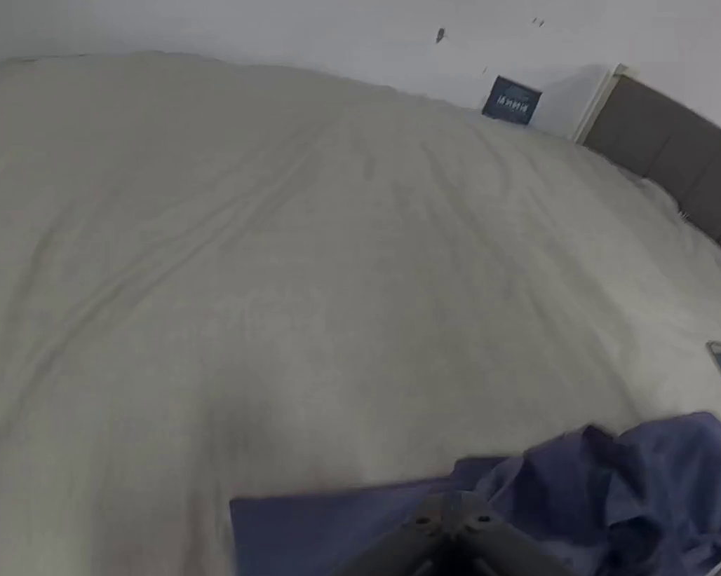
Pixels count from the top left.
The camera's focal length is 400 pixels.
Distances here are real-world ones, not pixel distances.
<question>For the log: distance between the spot at (149,331) and the spot at (221,57)?</question>
<answer>Measured point to point, the spot at (149,331) and the spot at (221,57) are 97 cm apart.</answer>
<question>For the log: distance between the spot at (649,80) and the spot at (279,127)?</question>
<answer>Measured point to point, the spot at (649,80) and the spot at (279,127) are 139 cm apart.</answer>
<question>For the log: distance between the spot at (642,40) and the spot at (131,231)?</question>
<answer>Measured point to point, the spot at (642,40) and the spot at (131,231) are 156 cm apart.</answer>
<question>Do you think the spot at (649,80) or the spot at (221,57) is closer to the camera?</question>
<answer>Depth-wise, of the spot at (649,80) and the spot at (221,57), the nearer is the spot at (221,57).</answer>
<question>distance from camera to the spot at (445,86)?</question>
<answer>The depth of the spot at (445,86) is 110 cm.</answer>
